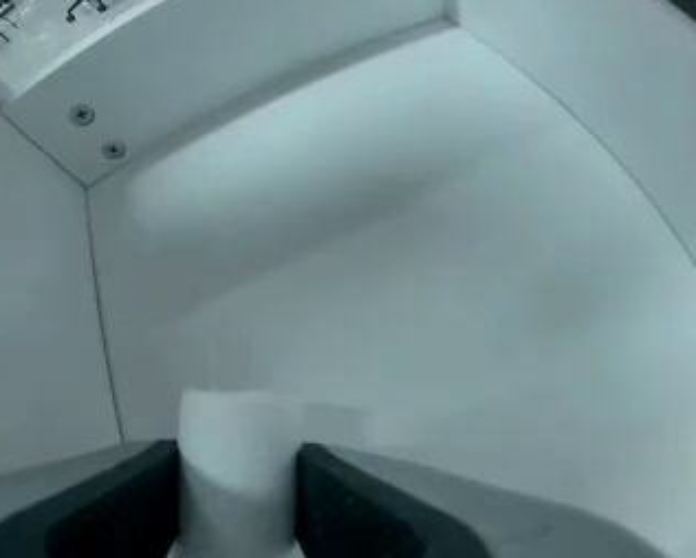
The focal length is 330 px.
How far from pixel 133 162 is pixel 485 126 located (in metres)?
0.198

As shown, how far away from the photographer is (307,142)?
16.5 cm

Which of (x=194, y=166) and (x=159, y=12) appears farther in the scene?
(x=194, y=166)

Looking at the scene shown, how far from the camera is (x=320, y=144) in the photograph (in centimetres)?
16.4

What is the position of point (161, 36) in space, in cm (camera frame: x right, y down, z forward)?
(-8.3, -12.2, 12.5)

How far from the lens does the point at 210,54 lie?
0.146 metres

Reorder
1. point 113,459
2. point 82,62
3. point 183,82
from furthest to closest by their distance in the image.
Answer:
point 183,82 > point 82,62 > point 113,459

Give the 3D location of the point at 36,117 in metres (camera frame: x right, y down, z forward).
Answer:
(-0.157, -0.089, 0.115)

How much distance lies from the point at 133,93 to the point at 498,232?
0.633ft

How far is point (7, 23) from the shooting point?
1.857 metres

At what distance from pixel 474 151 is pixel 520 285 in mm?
66

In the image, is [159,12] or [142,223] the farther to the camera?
[142,223]

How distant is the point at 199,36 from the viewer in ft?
0.444

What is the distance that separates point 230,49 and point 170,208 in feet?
0.305

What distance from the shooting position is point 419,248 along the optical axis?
5.83 inches

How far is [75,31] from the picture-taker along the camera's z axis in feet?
5.090

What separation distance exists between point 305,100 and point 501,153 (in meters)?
0.104

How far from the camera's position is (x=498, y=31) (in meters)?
0.167

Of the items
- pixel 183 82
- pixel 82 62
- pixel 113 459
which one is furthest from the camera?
pixel 183 82

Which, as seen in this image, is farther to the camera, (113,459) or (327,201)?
(327,201)

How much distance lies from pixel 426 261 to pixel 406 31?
14.8 centimetres

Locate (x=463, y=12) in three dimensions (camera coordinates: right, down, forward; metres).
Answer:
(0.080, -0.157, 0.178)

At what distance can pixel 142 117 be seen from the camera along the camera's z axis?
0.153 metres
